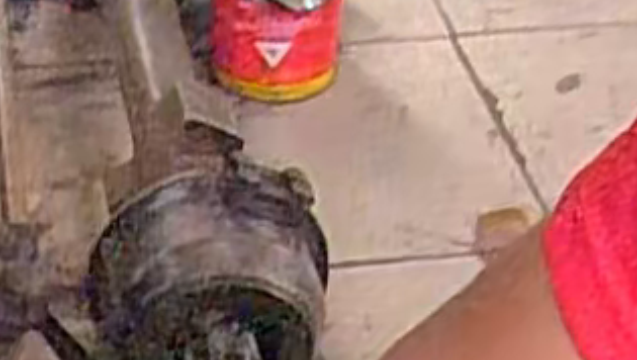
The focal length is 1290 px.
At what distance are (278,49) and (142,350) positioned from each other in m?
0.520

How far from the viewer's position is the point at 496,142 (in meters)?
1.430

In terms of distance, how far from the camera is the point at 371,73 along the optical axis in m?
1.502

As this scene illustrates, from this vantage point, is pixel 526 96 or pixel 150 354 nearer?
pixel 150 354

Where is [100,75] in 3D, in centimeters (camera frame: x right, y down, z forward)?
(-25.1, -12.0, 147.1)

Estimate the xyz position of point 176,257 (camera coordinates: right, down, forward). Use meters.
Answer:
(-0.105, 0.058, 0.951)

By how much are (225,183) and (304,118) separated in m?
0.497

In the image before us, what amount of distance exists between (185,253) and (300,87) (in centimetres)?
52.9

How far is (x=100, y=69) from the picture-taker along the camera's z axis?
146.7cm

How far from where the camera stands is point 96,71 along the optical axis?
146.8cm

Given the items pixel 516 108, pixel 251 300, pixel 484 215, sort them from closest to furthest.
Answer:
pixel 251 300 < pixel 484 215 < pixel 516 108

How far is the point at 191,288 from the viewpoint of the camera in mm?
952

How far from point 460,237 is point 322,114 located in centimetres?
25.4

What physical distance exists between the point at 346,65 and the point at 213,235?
0.568 m

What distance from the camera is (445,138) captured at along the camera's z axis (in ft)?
5.163

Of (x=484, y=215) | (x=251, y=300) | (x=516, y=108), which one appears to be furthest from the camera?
(x=516, y=108)

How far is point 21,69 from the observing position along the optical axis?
1.467 m

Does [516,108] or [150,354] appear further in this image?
[516,108]

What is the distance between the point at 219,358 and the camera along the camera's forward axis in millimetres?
992

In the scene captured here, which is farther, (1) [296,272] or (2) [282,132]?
(2) [282,132]

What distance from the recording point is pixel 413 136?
1.545 meters

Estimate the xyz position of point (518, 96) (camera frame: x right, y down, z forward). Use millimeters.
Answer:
(225, -95, 1474)

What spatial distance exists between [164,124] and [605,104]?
549 millimetres
